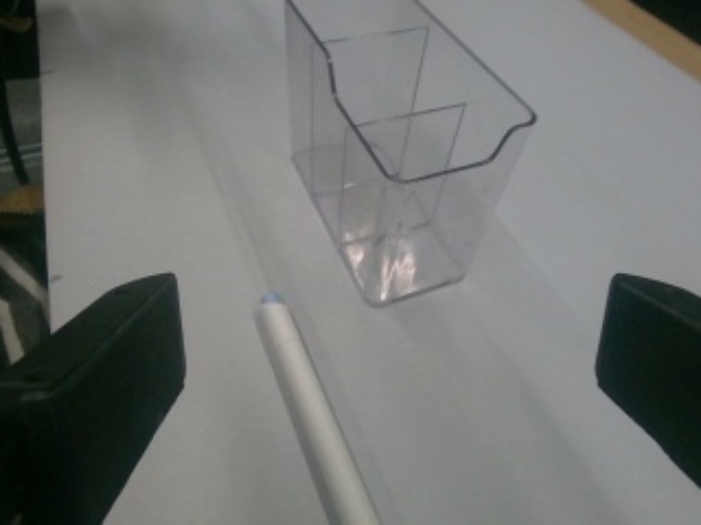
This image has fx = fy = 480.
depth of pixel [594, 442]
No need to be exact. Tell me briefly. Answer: The range from the camera to pixel [594, 442] is 21cm.
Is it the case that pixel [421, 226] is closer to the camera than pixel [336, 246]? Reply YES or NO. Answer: YES
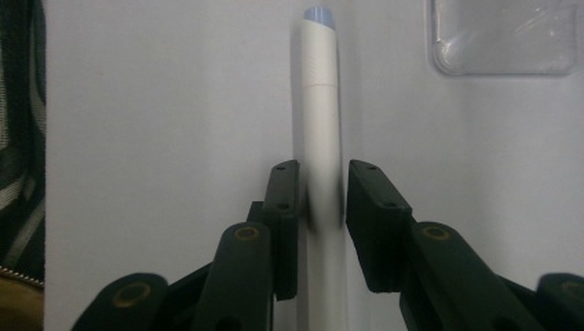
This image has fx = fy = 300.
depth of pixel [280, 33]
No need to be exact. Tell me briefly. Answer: The range from the camera to pixel [280, 33] is 12cm.
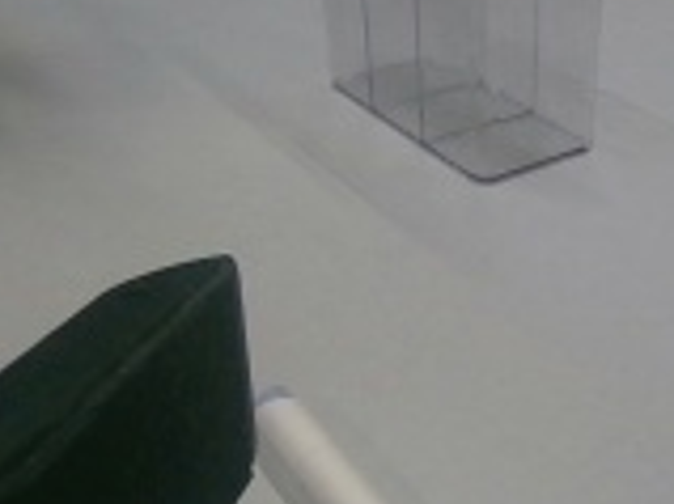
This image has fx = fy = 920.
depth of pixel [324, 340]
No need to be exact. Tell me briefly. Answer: The range from the camera to pixel [324, 340] is 28cm.
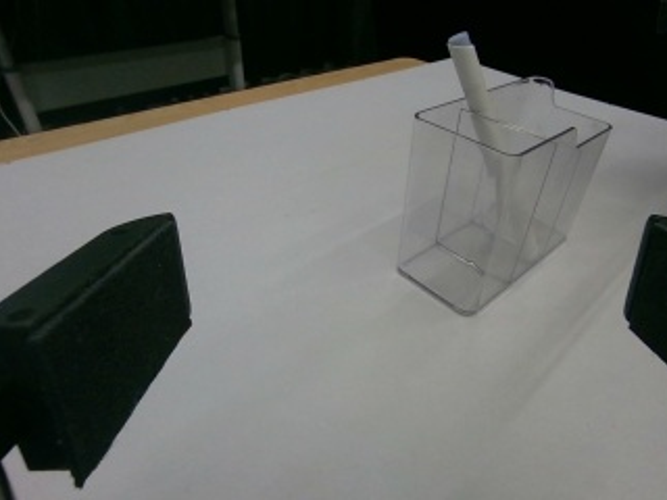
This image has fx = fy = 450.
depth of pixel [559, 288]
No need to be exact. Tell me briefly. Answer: The range from the camera to pixel [559, 288] is 28cm.
